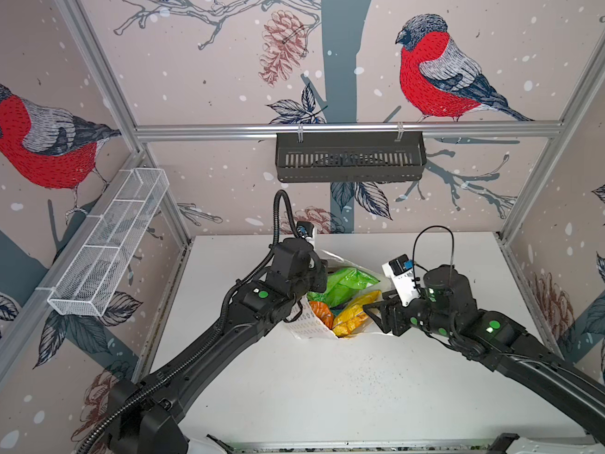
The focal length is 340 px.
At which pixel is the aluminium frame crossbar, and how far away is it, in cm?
(397, 131), 91.5 cm
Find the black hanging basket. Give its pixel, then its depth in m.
(299, 159), 0.950 m
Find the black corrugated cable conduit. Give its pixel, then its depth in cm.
(172, 376), 43.4 cm
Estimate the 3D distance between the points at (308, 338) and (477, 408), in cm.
47.1
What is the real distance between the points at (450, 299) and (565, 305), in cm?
64.2
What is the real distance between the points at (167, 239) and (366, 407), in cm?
86.2
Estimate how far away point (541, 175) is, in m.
1.036
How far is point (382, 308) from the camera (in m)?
0.639
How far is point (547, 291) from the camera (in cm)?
103.5
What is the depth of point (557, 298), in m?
0.991
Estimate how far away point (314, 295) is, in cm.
80.5
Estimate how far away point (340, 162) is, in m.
1.068
